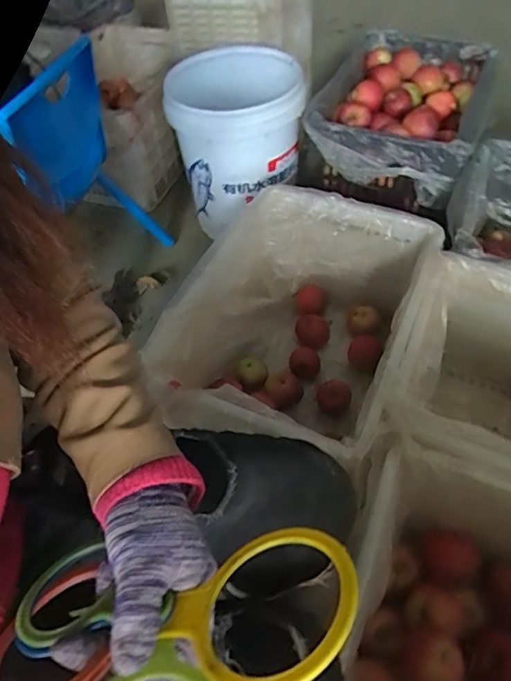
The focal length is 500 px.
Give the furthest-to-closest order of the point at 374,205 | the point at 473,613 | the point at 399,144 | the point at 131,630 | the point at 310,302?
the point at 310,302, the point at 399,144, the point at 374,205, the point at 473,613, the point at 131,630

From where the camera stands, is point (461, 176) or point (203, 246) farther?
point (203, 246)

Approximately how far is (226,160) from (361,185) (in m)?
0.305

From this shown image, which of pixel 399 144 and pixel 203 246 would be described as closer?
pixel 399 144

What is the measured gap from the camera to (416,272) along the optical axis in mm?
815

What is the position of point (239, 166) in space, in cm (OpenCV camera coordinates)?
(-3.5, -37.7, 107.5)

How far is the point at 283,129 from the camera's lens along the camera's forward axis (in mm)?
1042

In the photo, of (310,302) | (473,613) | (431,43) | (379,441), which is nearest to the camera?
(379,441)

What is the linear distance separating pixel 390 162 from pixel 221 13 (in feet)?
1.900

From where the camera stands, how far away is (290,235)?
955 millimetres

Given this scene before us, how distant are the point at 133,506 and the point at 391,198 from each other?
3.100ft

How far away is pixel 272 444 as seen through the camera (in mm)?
461

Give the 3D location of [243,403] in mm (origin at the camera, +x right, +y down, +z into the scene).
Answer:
(-17, 86, 679)

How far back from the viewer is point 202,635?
26.1 centimetres

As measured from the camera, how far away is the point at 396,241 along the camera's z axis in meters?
0.880

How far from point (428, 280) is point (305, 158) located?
1.694 feet

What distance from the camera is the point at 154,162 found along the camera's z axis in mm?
1360

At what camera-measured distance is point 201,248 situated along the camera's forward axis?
127.1cm

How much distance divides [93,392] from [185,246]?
0.944 m

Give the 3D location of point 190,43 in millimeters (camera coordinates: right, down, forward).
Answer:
(-163, -740, 1238)

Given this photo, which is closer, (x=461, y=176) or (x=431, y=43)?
(x=461, y=176)

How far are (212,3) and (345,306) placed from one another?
0.827m

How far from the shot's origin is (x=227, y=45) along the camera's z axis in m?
1.174
